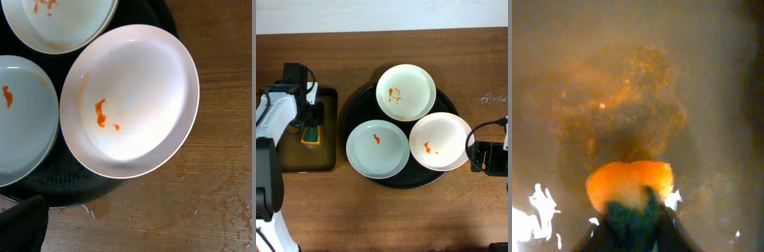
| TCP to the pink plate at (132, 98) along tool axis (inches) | 8.2 |
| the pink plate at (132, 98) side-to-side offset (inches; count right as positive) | -1.2 |
